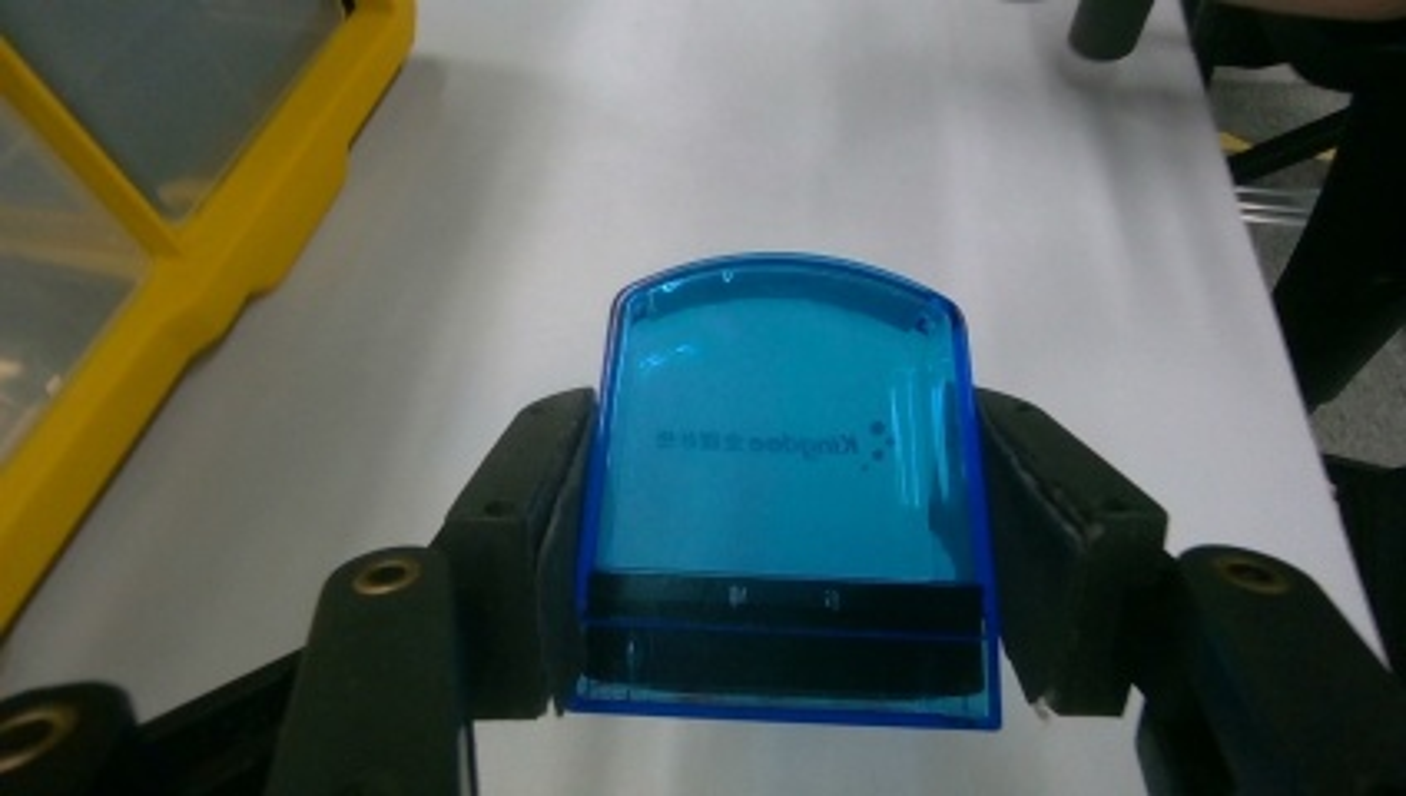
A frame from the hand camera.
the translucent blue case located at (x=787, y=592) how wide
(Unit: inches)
1.7 in
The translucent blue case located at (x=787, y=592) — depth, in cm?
7.6 cm
